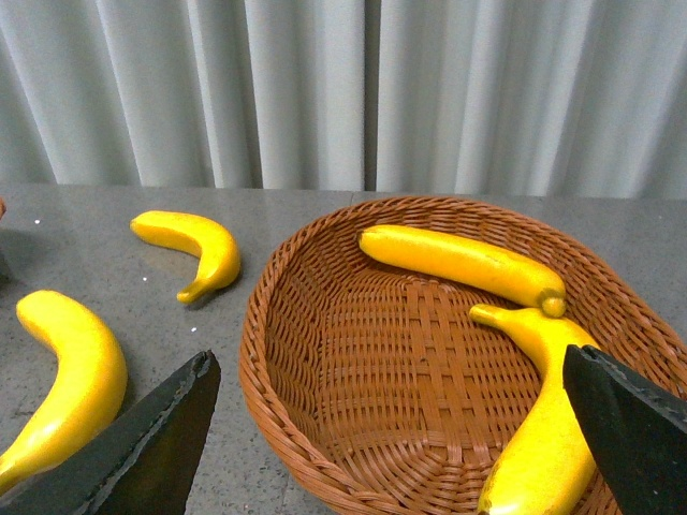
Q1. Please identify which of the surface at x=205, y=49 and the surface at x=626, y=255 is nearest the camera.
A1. The surface at x=626, y=255.

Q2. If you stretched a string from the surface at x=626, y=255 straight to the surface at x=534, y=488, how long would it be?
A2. 0.375 meters.

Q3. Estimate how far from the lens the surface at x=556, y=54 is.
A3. 0.539 meters.

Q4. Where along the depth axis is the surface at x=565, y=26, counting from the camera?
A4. 0.518 meters.

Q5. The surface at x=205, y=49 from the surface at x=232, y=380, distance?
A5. 0.453 meters.

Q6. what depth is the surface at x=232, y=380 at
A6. 0.307 meters.

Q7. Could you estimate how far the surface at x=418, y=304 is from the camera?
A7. 0.369 meters.

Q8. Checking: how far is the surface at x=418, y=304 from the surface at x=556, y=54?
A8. 0.403 meters.

